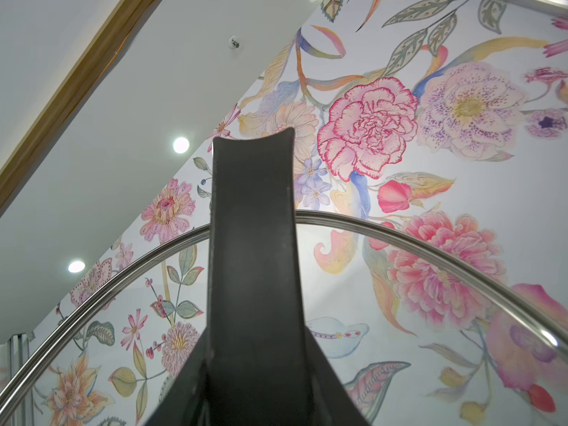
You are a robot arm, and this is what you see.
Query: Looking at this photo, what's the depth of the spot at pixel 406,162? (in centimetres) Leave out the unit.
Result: 37.4
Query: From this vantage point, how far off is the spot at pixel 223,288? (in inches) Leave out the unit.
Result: 3.0
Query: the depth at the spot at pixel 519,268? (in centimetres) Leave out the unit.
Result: 30.9
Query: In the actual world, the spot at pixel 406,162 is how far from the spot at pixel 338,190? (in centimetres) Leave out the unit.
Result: 10.2
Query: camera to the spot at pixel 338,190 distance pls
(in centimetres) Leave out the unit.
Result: 40.5
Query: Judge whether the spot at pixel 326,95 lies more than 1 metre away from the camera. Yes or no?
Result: no
